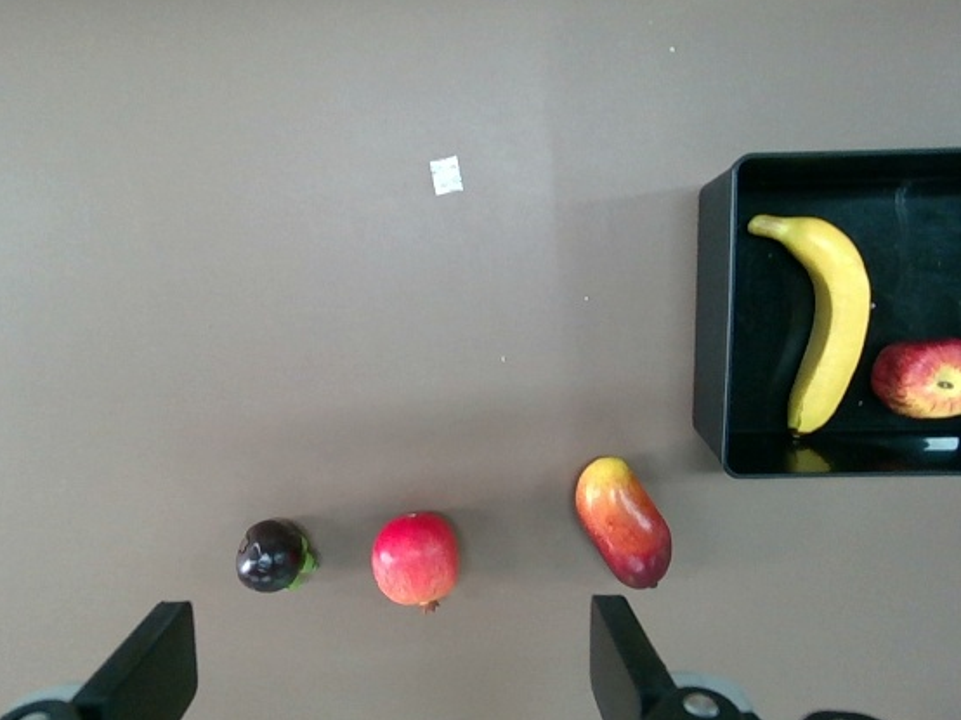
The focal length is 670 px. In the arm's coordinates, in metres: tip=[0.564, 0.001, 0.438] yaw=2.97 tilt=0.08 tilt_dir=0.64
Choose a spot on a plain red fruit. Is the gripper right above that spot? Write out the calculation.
Plain red fruit: at (417, 559)
Going straight down, the gripper lands at: (455, 356)
Error right in the image ~ -0.033 m
Error up in the image ~ -0.160 m
Image right, in the arm's axes = (cos(yaw), sin(yaw)) = (cos(2.97), sin(2.97)) = (-0.985, 0.171)
Image up, in the arm's axes = (-sin(yaw), cos(yaw)) = (-0.171, -0.985)
Move = error right * image right + error up * image up = -0.033 * (-0.985, 0.171) + (-0.160) * (-0.171, -0.985) = (0.060, 0.152) m
Target = tip + move = (0.564, 0.001) + (0.060, 0.152) = (0.624, 0.153) m
Length of the move = sqrt(0.060**2 + 0.152**2) = 0.163 m
Lined up (within 0.02 m)? 0.163 >= 0.02, so no
